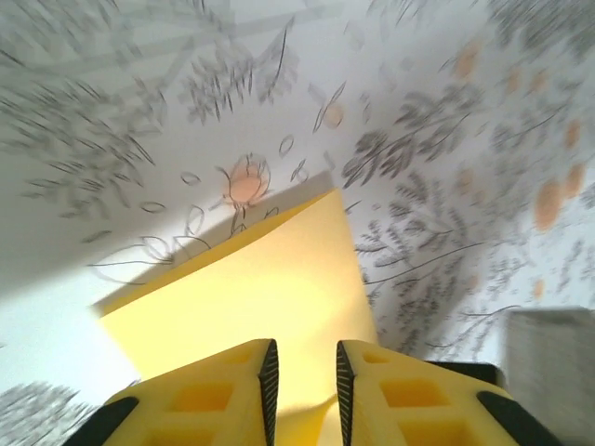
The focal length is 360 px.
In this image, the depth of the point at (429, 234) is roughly 0.20 metres.
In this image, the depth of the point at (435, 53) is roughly 0.18 metres.
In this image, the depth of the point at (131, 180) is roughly 0.12 metres.
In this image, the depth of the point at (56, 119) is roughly 0.10 metres.
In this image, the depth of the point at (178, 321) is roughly 0.13 metres.
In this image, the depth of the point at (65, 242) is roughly 0.11 metres.
